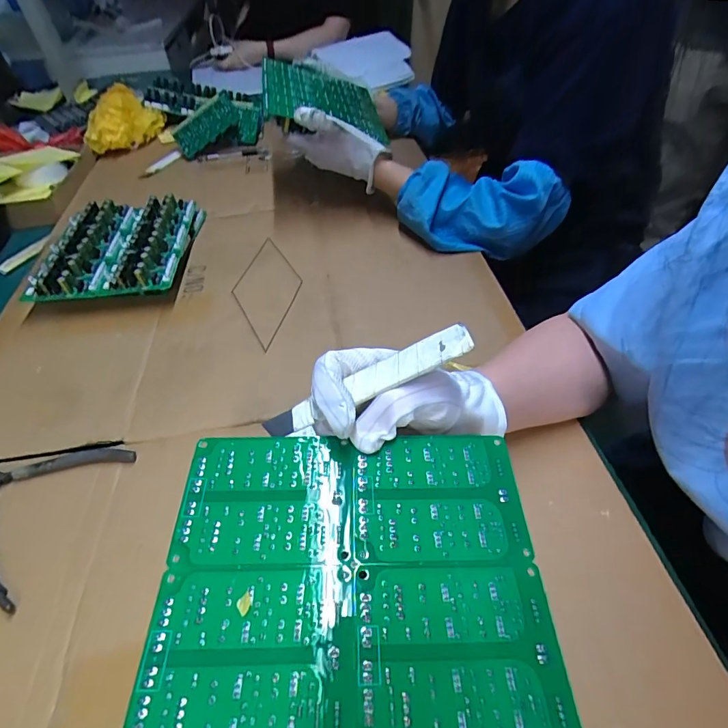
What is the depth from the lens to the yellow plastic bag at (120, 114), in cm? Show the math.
Edge pixels: (140, 98), (96, 154)
True size parallel to the image plane: about 14.3 cm
Size in the image = sqrt((140 - 96)^2 + (154 - 98)^2) = 71 px
Focal length: about 430 px
Distance = focal length * true size / size in the image = 430 * 14.3 / 71 = 86.6 cm
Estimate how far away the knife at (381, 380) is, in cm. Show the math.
Edge pixels: (270, 435), (468, 330)
True size parallel to the image plane: about 13.2 cm
Size in the image = sqrt((468 - 270)^2 + (435 - 330)^2) = 224 px
Distance = focal length * true size / size in the image = 430 * 13.2 / 224 = 25.3 cm
